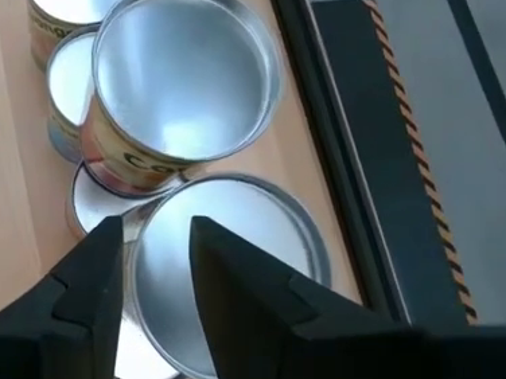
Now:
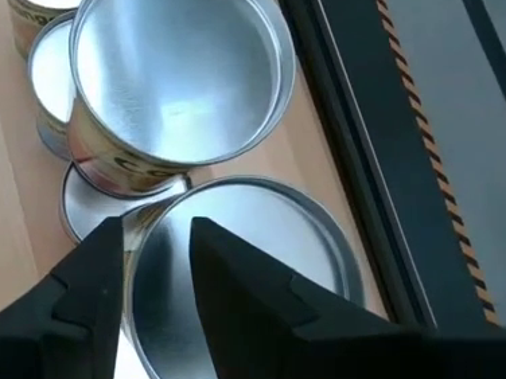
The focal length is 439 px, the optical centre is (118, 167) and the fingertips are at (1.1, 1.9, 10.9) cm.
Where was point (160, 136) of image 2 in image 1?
[164, 137]
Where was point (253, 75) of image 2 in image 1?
[247, 87]
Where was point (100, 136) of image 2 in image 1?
[113, 133]
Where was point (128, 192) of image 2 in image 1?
[132, 191]
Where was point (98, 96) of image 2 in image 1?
[112, 99]
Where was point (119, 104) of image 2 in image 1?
[130, 108]
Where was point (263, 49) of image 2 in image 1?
[255, 65]
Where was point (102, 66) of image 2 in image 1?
[113, 77]
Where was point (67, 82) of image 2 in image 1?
[85, 85]
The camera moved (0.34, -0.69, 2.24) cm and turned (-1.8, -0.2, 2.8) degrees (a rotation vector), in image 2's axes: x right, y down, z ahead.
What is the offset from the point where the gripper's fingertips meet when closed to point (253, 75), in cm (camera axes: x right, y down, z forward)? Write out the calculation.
In image 1: (247, 87)
Lens distortion: small
Corrected for the turn = (247, 87) rotated by (1.8, 0.2, -2.8) degrees = (245, 66)
Parallax in y = 66 - 75 = -9 px, too small to triangulate
Estimated depth ≈ 12.6 cm
Right of the camera = (x - centre x) · depth / focal length = (253 - 118) · 12.6 / 439 = 3.9 cm
Down from the camera = (y - centre y) · depth / focal length = (75 - 167) · 12.6 / 439 = -2.6 cm
Offset = (right, down, depth) - fingertips = (3.9, -2.6, 12.6) - (1.1, 1.9, 10.9) = (2.8, -4.5, 1.7) cm
If I closed now, would that point be between the fingertips? no
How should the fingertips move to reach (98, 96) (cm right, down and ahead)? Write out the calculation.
In image 1: (112, 99)
Lens distortion: small, but the parallax is too slight for a reliable depth
Estimated depth ≈ 12.0 cm
Right of the camera = (x - centre x) · depth / focal length = (98 - 118) · 12.0 / 439 = -0.5 cm
Down from the camera = (y - centre y) · depth / focal length = (96 - 167) · 12.0 / 439 = -1.9 cm
Offset = (right, down, depth) - fingertips = (-0.5, -1.9, 12.0) - (1.1, 1.9, 10.9) = (-1.6, -3.8, 1.1) cm
If I closed now, would that point be between the fingertips? no
